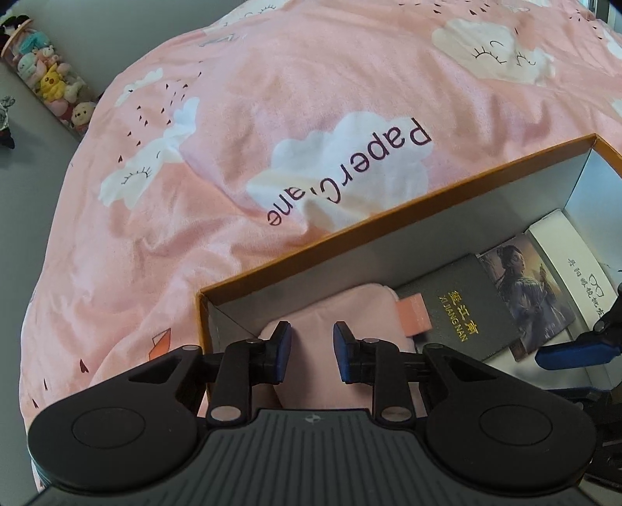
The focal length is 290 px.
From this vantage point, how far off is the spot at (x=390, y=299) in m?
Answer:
0.162 metres
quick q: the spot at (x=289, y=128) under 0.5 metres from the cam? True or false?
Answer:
True
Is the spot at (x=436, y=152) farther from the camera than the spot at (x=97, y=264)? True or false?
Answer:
False
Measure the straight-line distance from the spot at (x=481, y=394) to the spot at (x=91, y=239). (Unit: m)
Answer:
0.419 metres
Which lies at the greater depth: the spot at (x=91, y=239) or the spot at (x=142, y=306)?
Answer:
The spot at (x=91, y=239)
